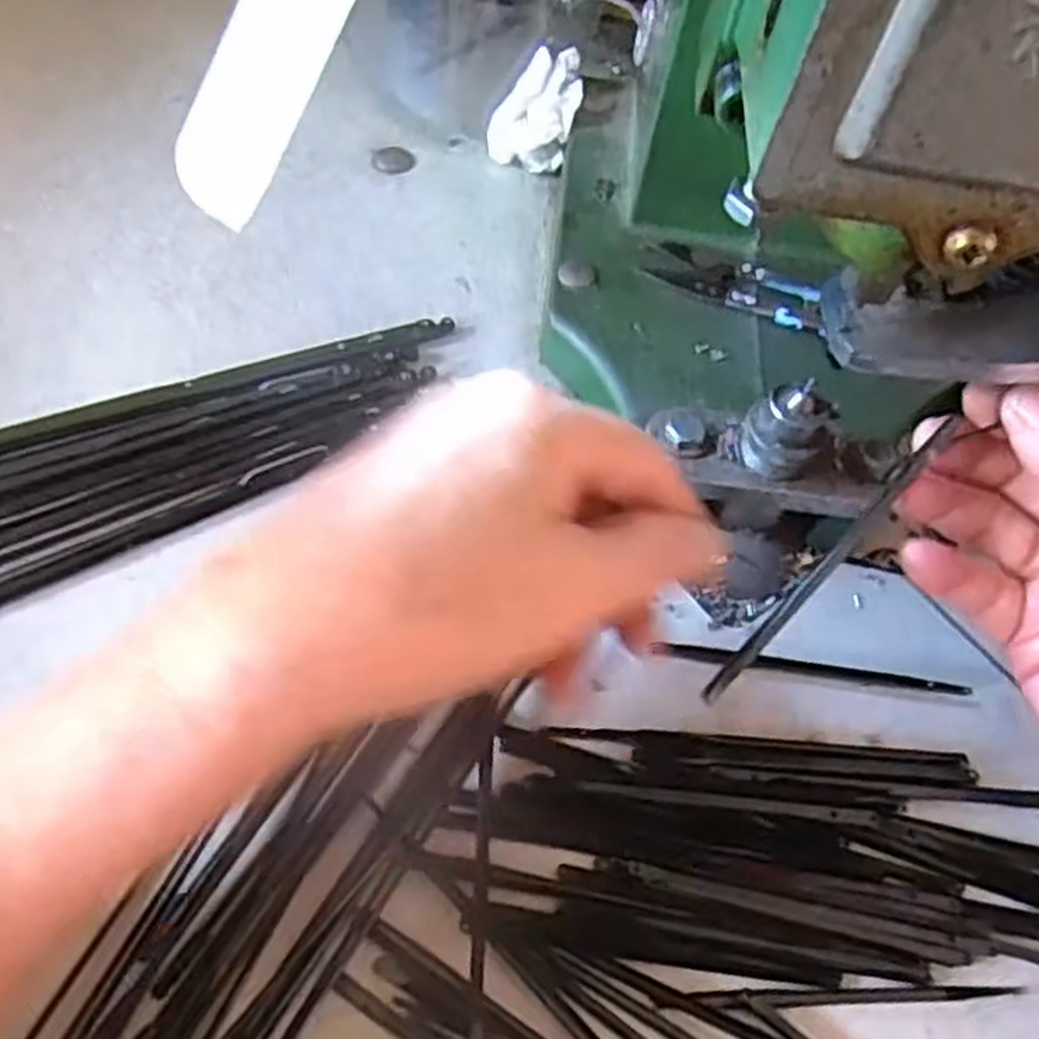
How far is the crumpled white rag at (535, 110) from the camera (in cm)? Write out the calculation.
Edge pixels: (572, 46), (531, 174)
True size ≈ 5.7 cm
Size in the image = √((572 - 531)² + (174 - 46)²) = 134 px
Focal length ≈ 930 px
Distance from the camera = focal length × true size / size in the image = 930 × 5.7 / 134 = 39.6 cm
